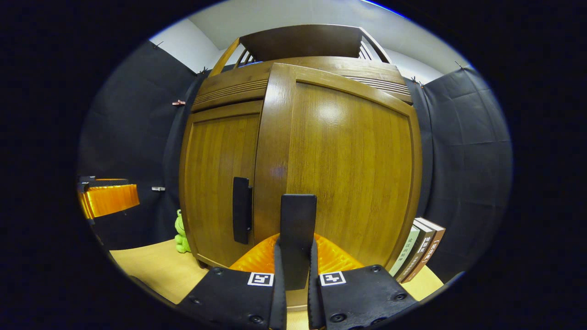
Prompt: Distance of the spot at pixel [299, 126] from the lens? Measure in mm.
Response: The distance from the camera to the spot at pixel [299, 126] is 165 mm.

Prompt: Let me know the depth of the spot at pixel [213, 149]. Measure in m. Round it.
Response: The z-distance from the camera to the spot at pixel [213, 149] is 0.30 m.

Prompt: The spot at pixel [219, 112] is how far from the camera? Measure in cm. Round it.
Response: Relative to the camera, the spot at pixel [219, 112] sits at a depth of 30 cm.

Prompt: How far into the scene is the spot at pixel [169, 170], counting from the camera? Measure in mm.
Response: The spot at pixel [169, 170] lies at roughly 716 mm from the camera.

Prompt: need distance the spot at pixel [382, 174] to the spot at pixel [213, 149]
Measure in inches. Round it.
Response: The distance separating the spot at pixel [382, 174] and the spot at pixel [213, 149] is roughly 13 in.

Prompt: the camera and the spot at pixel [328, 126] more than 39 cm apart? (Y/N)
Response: N

